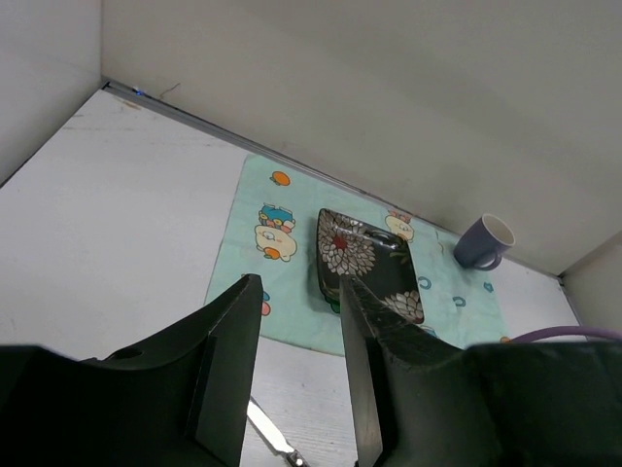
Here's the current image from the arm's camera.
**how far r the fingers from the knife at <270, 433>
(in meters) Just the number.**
0.337

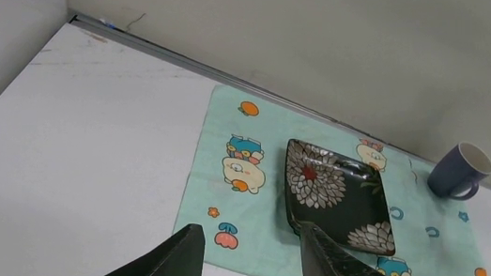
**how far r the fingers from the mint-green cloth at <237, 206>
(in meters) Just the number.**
0.388

